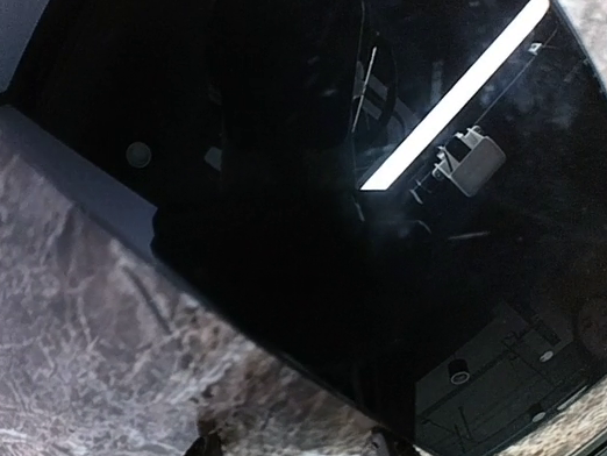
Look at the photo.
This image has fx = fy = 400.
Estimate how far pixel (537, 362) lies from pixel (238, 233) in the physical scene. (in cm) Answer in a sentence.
distance from pixel (238, 233) to pixel (537, 362) is roughly 7.3cm

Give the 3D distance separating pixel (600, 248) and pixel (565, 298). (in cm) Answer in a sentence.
As the crow flies, pixel (600, 248) to pixel (565, 298) is 1.3cm.

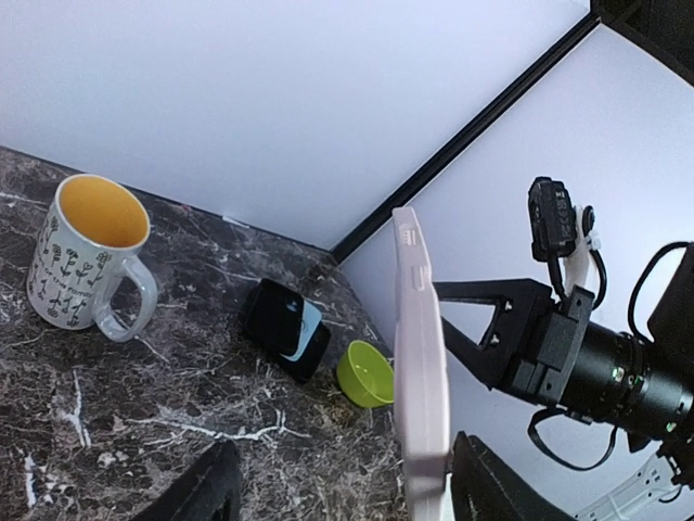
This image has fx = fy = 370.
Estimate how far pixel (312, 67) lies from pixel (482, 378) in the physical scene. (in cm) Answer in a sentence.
distance from pixel (482, 378) to pixel (312, 67) is roughly 50.3cm

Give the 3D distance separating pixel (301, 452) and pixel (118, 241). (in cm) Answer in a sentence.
As the crow flies, pixel (301, 452) to pixel (118, 241) is 30.6cm.

